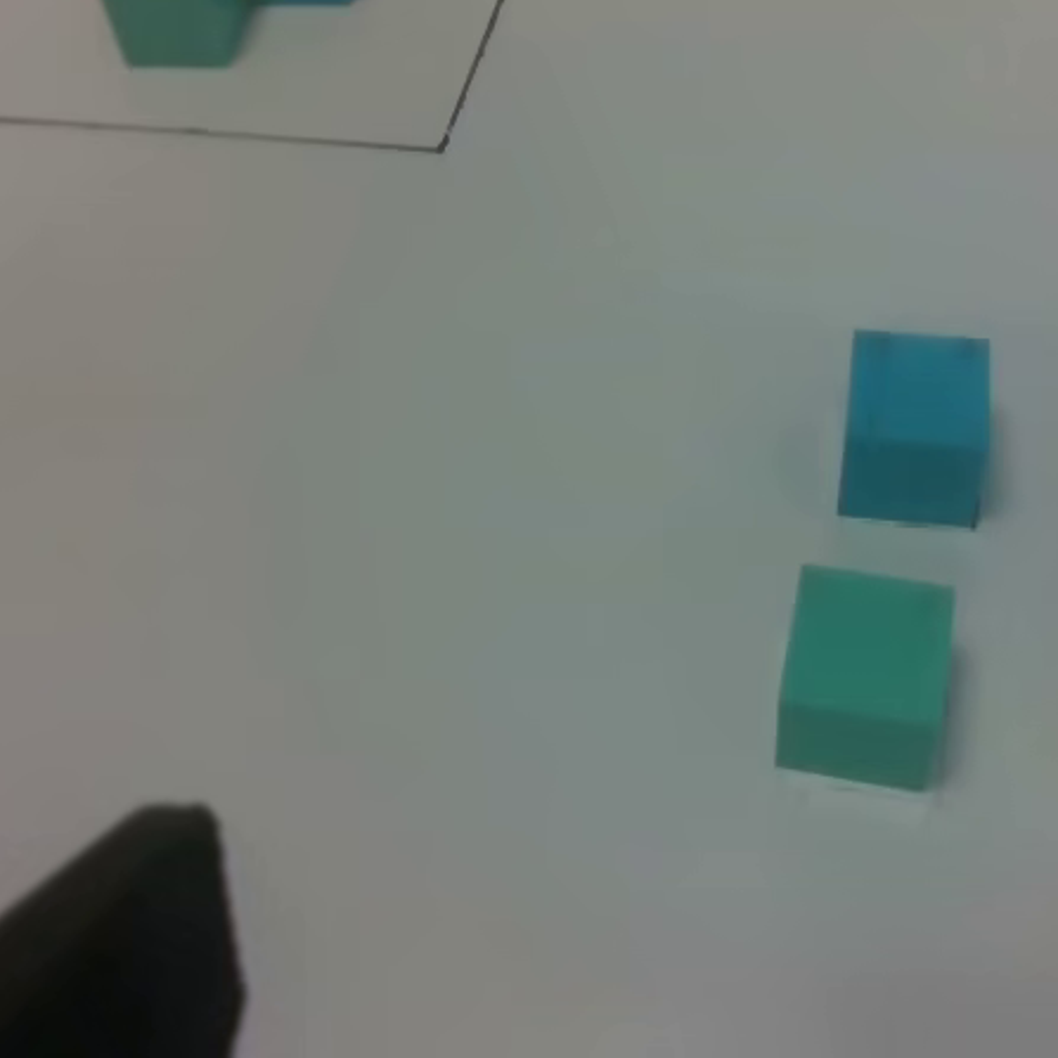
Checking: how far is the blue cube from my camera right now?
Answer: around 404 mm
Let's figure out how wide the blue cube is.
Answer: around 40 mm
